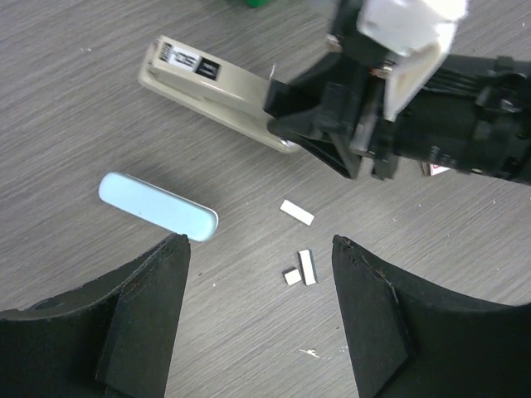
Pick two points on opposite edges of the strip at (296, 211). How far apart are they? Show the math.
True size ≈ 3.7 cm
Endpoints: (282, 203), (312, 221)
Size in pixels = √((312 − 282)² + (221 − 203)²) = 35 px
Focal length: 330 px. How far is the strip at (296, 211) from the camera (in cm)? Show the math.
Depth = focal length × true size / size in pixels = 330 × 3.7 / 35 = 34.9 cm
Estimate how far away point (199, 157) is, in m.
0.323
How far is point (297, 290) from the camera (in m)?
0.339
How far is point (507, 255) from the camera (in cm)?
37.9
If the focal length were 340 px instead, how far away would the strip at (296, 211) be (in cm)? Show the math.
Depth = focal length × true size / size in pixels = 340 × 3.7 / 35 = 35.9 cm
